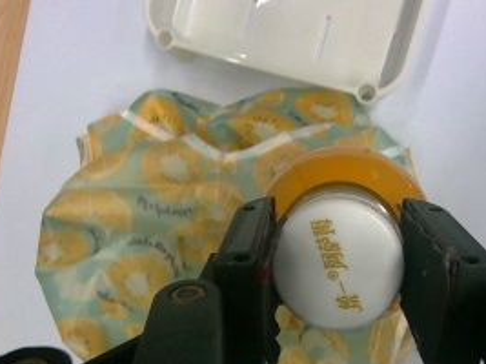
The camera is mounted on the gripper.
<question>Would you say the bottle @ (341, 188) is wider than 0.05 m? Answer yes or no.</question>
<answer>no</answer>
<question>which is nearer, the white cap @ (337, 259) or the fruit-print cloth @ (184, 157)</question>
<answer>white cap</answer>
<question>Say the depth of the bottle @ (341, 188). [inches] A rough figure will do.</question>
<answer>4</answer>
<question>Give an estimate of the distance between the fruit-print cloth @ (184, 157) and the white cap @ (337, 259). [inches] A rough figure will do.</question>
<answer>8</answer>
